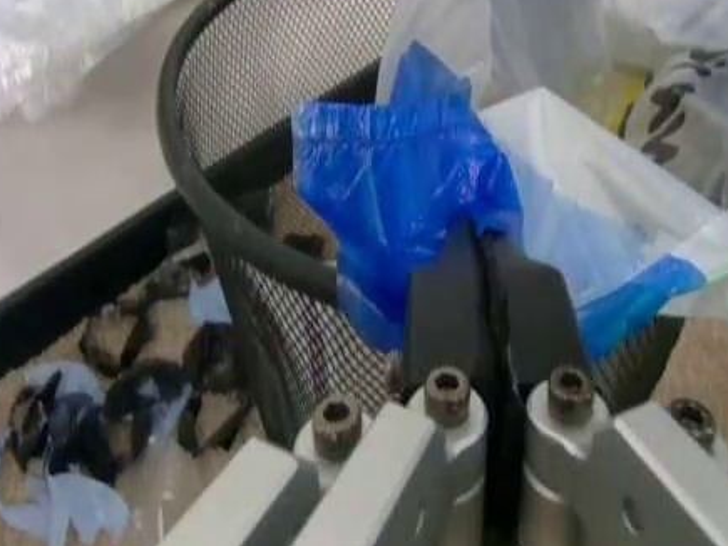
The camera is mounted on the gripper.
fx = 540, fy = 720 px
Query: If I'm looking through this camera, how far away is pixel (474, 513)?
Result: About 86 millimeters.
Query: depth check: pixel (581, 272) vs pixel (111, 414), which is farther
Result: The farther one is pixel (111, 414).
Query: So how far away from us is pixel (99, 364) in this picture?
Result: 490 millimeters, roughly.
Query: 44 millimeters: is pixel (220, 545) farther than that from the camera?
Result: Yes
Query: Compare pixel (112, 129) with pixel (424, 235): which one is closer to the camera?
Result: The nearer one is pixel (424, 235).
